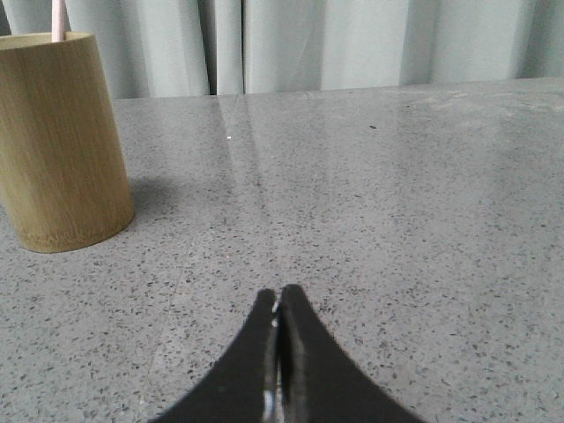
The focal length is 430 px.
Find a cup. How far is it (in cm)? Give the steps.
Location: (65, 196)
Edges: (32, 33), (75, 247)
Size in the image = sqrt((75 - 32)^2 + (247 - 33)^2) = 218 px
True size: about 14.8 cm
Distance from the camera = focal length * true size / size in the image = 430 * 14.8 / 218 = 29.2 cm
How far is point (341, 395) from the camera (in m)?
0.066
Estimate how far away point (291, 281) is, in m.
0.249
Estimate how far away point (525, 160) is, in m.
0.384
